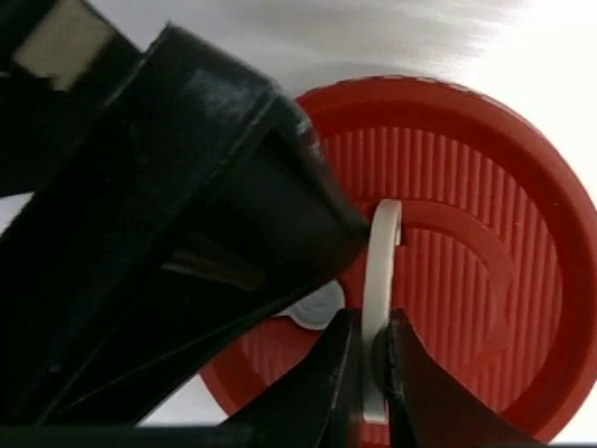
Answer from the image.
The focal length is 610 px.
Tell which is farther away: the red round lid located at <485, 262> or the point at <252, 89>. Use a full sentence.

Ranking the red round lid located at <485, 262> and the point at <252, 89> by depth, the farther comes out as the red round lid located at <485, 262>.

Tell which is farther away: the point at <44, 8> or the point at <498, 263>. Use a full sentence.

Ranking the point at <44, 8> and the point at <498, 263> by depth, the farther comes out as the point at <498, 263>.

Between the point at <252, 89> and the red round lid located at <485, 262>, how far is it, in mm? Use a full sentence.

A string stretched from the red round lid located at <485, 262> to the point at <252, 89> would measure 101 millimeters.

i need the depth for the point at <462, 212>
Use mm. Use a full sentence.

The point at <462, 212> sits 154 millimeters from the camera.

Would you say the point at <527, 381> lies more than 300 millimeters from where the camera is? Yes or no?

No.

